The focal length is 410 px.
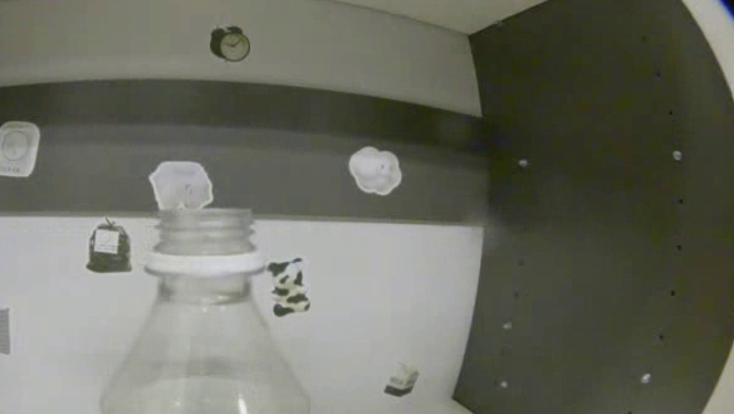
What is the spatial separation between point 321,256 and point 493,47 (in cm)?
29.1

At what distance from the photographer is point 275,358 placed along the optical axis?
9.7 cm

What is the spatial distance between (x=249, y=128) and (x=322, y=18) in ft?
0.450

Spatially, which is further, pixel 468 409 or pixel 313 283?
pixel 468 409

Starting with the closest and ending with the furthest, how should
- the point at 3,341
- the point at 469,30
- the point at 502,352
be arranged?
the point at 3,341, the point at 502,352, the point at 469,30

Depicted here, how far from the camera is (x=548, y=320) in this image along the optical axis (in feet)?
0.982

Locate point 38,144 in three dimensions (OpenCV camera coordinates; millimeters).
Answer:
(-220, -59, 207)

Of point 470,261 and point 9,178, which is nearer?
point 9,178

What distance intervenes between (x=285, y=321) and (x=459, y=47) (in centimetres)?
34.4

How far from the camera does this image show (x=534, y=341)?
30.7cm

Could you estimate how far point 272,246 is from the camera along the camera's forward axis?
288mm

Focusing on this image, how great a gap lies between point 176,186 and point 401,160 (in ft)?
0.600

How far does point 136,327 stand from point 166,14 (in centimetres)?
27.9

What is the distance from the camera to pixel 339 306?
1.041ft

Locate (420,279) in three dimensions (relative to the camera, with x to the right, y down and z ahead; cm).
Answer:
(5.0, 7.0, 35.3)

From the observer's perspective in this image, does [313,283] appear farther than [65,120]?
Yes

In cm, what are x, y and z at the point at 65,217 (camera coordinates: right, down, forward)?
(-20.2, 0.3, 21.7)

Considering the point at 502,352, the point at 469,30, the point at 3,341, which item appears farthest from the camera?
the point at 469,30

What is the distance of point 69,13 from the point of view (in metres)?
0.218

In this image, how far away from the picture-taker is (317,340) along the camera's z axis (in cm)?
31.0

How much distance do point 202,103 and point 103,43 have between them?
0.097 m

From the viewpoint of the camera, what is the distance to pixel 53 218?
213 mm

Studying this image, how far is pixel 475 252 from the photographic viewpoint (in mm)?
383
